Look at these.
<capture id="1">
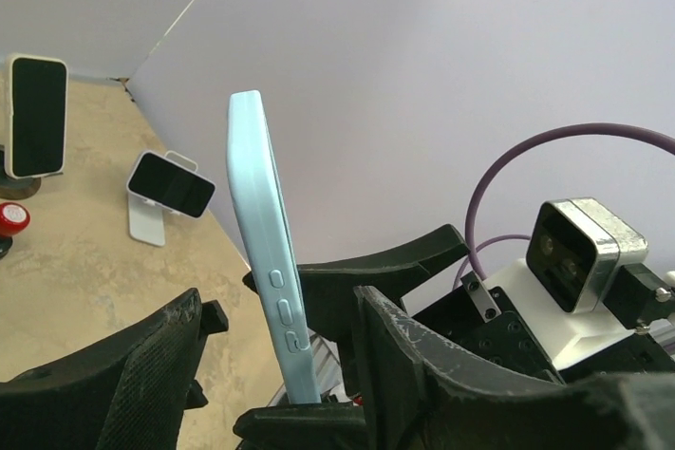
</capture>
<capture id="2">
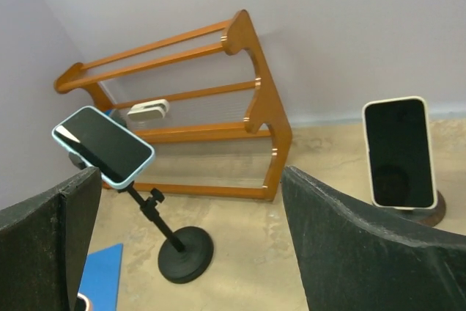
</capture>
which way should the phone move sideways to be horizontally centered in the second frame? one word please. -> left
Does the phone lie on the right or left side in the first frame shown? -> left
